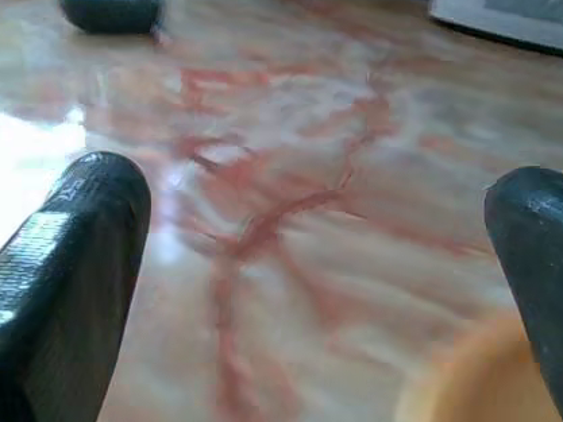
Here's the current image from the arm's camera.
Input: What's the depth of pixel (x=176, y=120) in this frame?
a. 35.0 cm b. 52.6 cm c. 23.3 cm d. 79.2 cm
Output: a. 35.0 cm
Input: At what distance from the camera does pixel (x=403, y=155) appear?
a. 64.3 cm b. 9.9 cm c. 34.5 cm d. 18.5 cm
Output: c. 34.5 cm
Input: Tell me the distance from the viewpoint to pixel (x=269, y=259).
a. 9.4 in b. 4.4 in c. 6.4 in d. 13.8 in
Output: a. 9.4 in
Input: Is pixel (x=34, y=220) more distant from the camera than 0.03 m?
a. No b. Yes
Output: b. Yes
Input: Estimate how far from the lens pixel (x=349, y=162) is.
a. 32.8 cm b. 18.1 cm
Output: a. 32.8 cm
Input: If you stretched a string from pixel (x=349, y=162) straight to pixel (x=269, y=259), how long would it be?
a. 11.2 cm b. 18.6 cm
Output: a. 11.2 cm
